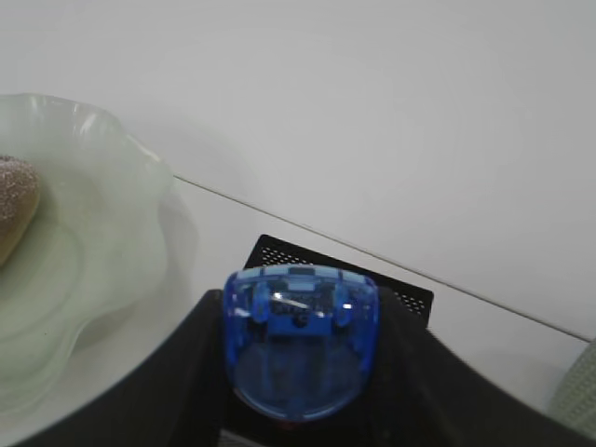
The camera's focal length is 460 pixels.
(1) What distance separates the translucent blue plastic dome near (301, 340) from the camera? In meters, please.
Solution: around 0.107 m
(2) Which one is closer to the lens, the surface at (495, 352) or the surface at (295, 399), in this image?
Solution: the surface at (295, 399)
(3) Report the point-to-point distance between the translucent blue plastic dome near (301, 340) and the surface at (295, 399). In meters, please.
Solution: around 0.017 m
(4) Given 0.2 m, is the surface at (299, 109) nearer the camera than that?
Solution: no
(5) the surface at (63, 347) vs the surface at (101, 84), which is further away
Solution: the surface at (101, 84)
